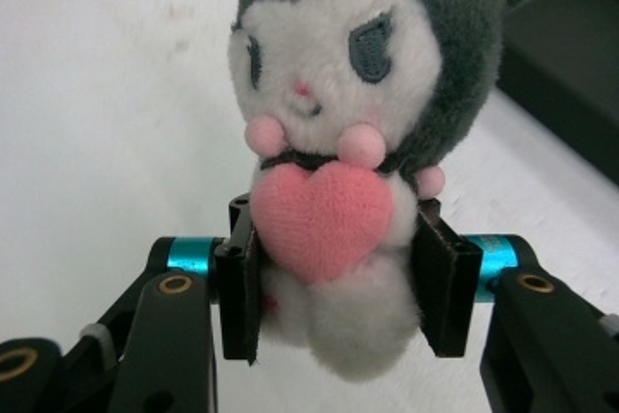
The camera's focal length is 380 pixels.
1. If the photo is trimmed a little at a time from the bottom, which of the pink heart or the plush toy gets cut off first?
The pink heart.
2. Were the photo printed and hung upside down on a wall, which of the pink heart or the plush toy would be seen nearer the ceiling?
The pink heart.
